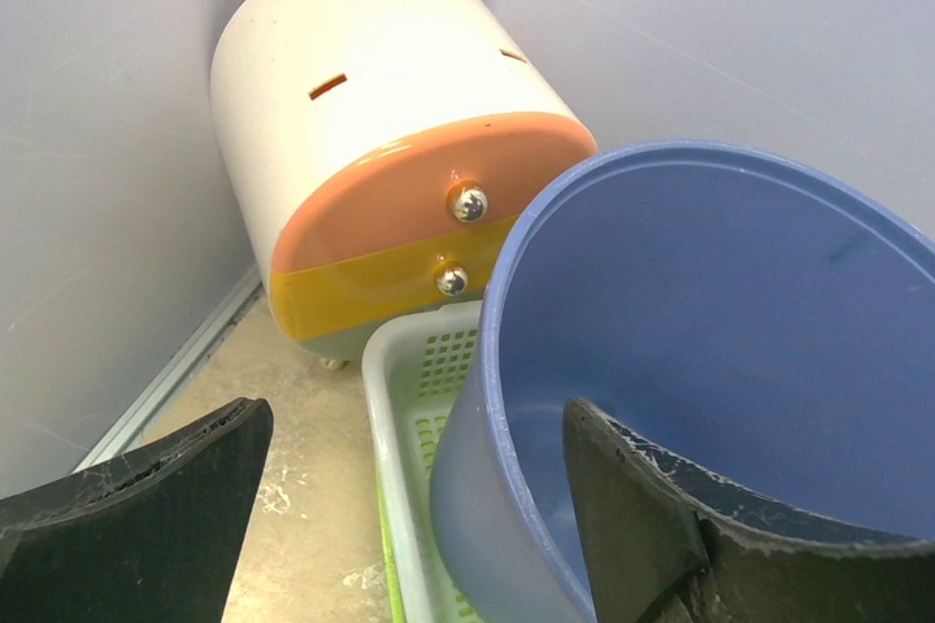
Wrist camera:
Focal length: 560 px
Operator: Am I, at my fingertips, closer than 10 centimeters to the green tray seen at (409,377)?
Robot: no
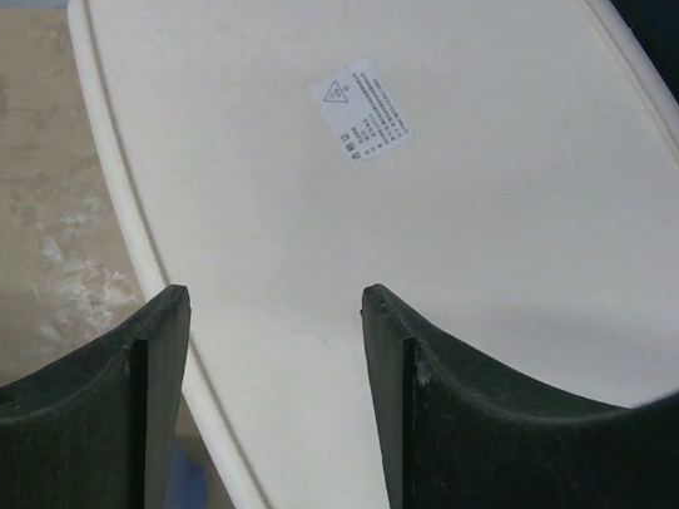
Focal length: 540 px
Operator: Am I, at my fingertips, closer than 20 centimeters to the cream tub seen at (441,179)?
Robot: yes
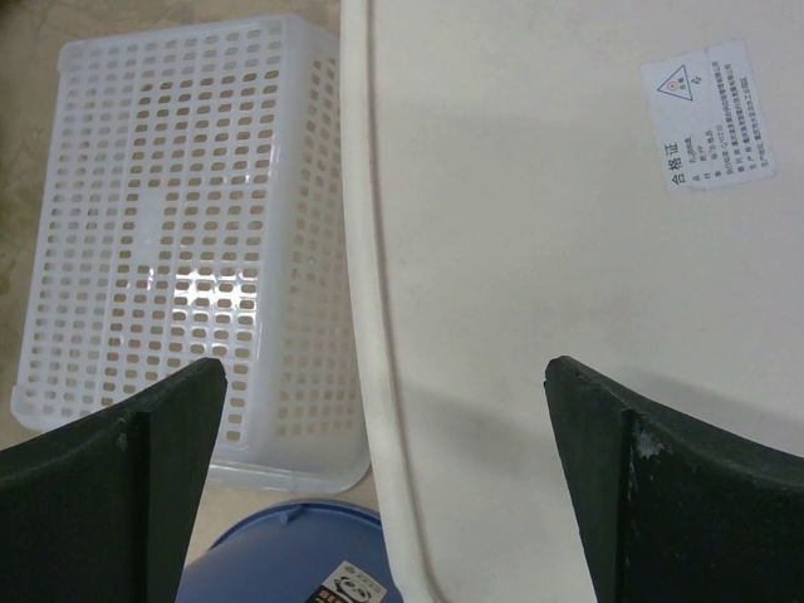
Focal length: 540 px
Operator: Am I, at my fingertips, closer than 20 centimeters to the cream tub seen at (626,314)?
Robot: yes
